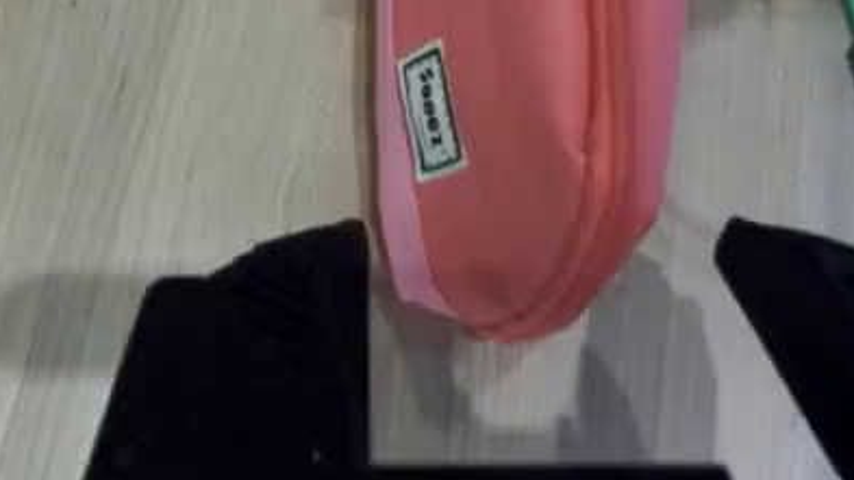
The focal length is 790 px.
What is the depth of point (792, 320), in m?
0.153
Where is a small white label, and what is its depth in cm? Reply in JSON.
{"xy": [431, 122], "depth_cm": 22.4}
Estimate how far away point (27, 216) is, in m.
0.241
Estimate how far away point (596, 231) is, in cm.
18.4
